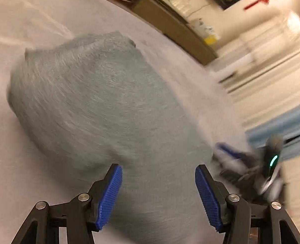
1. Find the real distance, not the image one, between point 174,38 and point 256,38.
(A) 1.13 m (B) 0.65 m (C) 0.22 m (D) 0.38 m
A
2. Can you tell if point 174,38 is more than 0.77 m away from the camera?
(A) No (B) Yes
B
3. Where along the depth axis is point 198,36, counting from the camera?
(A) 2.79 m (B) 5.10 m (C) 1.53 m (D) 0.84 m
C
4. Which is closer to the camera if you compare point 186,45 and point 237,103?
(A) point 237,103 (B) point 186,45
B
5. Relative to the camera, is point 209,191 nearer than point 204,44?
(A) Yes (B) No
A
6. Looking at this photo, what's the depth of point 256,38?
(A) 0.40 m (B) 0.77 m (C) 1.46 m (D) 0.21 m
C
